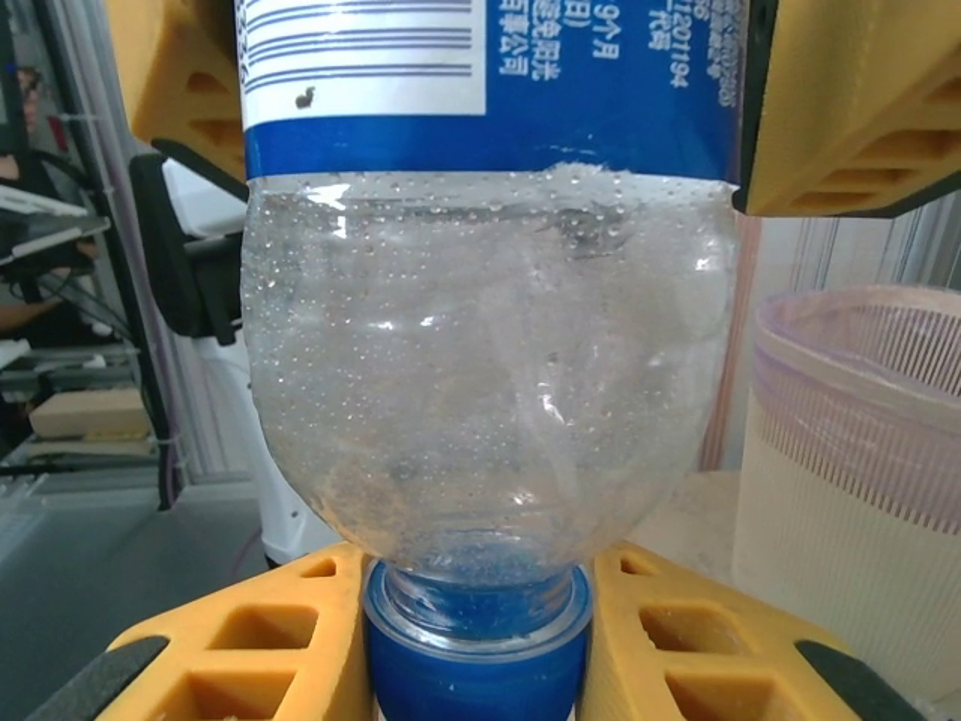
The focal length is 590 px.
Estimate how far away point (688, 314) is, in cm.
5.9
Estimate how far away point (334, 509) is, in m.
0.063
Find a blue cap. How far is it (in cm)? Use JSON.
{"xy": [478, 661], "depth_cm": 6.1}
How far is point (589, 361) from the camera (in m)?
0.056
